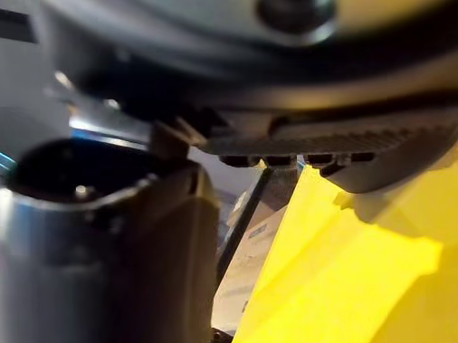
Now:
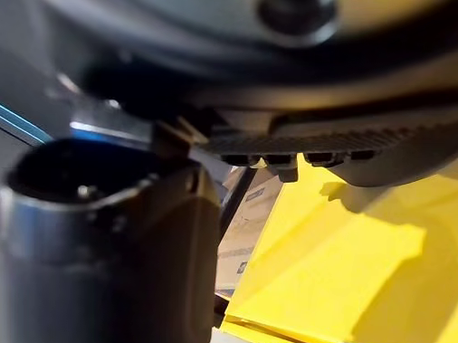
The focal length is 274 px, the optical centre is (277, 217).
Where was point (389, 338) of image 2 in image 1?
out of view
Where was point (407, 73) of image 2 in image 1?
on the gripper
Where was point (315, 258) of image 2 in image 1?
[322, 281]
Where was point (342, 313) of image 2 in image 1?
[354, 335]
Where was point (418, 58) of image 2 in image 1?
on the gripper
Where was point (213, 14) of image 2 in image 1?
on the gripper
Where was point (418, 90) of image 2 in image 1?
on the gripper
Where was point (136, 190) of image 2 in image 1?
on the gripper
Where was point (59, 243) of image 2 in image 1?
on the gripper
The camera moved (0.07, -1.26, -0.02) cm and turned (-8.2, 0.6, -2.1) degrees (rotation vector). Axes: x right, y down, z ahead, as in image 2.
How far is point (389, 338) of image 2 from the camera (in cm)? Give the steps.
In image 1: out of view, so can't triangulate
Depth by eye ~ 14.1 cm
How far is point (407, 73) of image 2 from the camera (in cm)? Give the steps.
In image 1: it moves with the camera, so can't triangulate
Depth by eye ~ 4.7 cm
